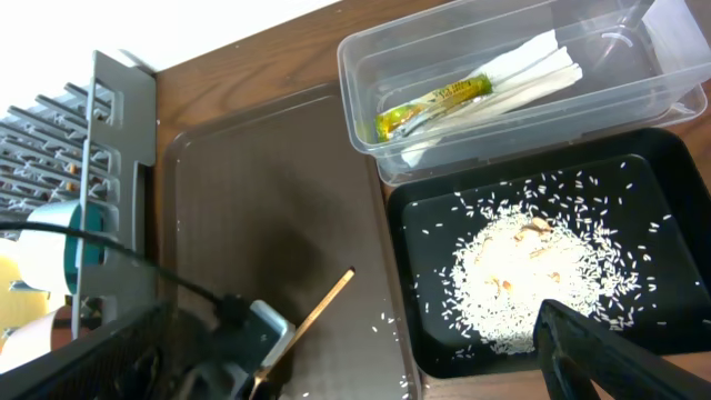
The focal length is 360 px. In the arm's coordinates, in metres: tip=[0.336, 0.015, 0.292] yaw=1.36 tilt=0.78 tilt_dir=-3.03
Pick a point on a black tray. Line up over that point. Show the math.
Black tray: pixel (668, 192)
Going straight down, the gripper lands at: (438, 316)
Error right in the picture ≈ 0.219 m
Error up in the picture ≈ 0.112 m
Picture right, in the arm's axes = (cos(yaw), sin(yaw)) = (cos(1.36), sin(1.36)) = (0.209, 0.978)
Picture up, in the arm's axes = (-sin(yaw), cos(yaw)) = (-0.978, 0.209)
Move = error right * picture right + error up * picture up = 0.219 * (0.209, 0.978) + 0.112 * (-0.978, 0.209) = (-0.064, 0.238) m
Goal = tip + move = (0.336, 0.015) + (-0.064, 0.238) = (0.272, 0.253) m
Distance to move = sqrt((-0.064)^2 + 0.238^2) = 0.246 m
Already lined up (within 0.02 m)? 0.246 >= 0.02, so no
